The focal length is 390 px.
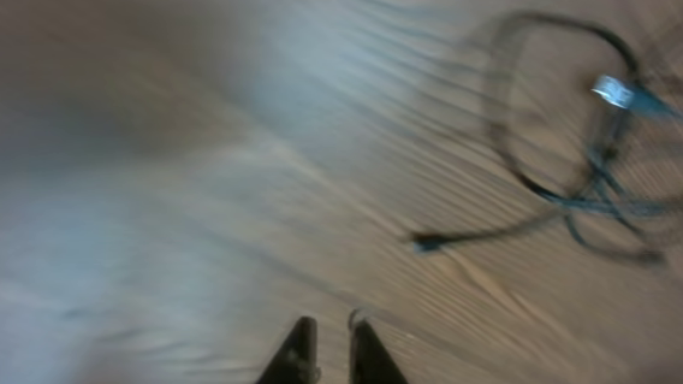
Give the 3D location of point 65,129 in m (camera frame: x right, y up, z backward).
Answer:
(-0.146, 0.033, -0.204)

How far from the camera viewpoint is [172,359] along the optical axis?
0.920 ft

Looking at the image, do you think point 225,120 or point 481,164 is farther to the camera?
point 481,164

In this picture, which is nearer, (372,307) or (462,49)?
(462,49)

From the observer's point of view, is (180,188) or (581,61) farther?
(581,61)

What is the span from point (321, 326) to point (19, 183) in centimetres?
21.9

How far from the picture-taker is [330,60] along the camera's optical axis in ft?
0.752

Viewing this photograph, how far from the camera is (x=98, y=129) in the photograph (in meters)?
0.208

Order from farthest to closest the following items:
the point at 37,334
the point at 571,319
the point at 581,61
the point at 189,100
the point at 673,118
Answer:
the point at 571,319
the point at 673,118
the point at 581,61
the point at 37,334
the point at 189,100

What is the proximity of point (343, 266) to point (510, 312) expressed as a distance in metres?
0.186

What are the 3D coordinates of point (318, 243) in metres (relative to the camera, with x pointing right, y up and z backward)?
(-0.017, -0.037, -0.276)

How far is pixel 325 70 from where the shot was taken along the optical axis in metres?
0.230

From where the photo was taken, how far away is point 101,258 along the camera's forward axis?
0.236 m

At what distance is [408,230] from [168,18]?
0.205 meters

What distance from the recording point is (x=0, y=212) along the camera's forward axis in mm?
210

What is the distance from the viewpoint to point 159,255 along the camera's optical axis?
24.6cm

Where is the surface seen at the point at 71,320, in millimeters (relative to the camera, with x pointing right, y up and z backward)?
(-174, -83, -246)

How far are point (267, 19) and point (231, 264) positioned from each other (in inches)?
6.10

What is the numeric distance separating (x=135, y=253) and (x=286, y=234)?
0.313 ft

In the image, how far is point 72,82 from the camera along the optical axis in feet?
0.645

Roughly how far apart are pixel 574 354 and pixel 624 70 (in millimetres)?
309

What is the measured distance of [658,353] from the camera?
19.04 inches

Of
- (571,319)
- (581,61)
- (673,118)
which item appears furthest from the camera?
(571,319)
